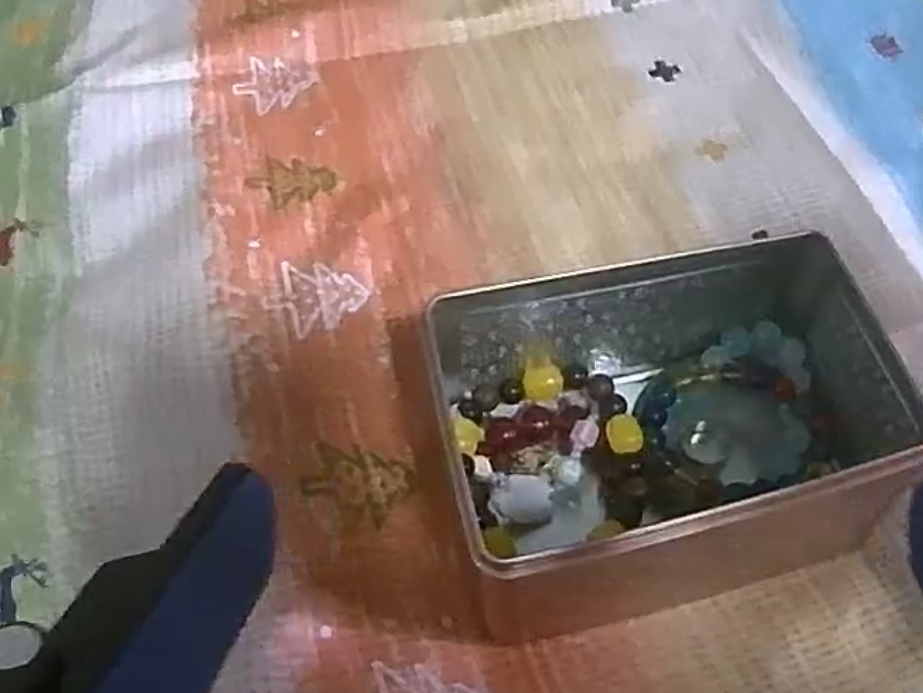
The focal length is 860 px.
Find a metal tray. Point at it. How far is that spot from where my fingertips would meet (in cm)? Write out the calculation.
Where the fingertips would meet: at (588, 468), depth ≈ 13.1 cm
Metal tray: at (626, 323), depth ≈ 29.7 cm
Forward = object depth - fingertip depth = 29.7 - 13.1 = 16.6 cm
Right of the fingertips ≈ 1.3 cm
Down from the fingertips ≈ -0.7 cm
Total distance = sqrt(forward^2 + right^2 + down^2) = sqrt(16.6^2 + 1.3^2 + (-0.7)^2) = 16.7 cm
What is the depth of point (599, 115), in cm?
41.2
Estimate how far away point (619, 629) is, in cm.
25.7
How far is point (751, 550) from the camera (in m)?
0.243
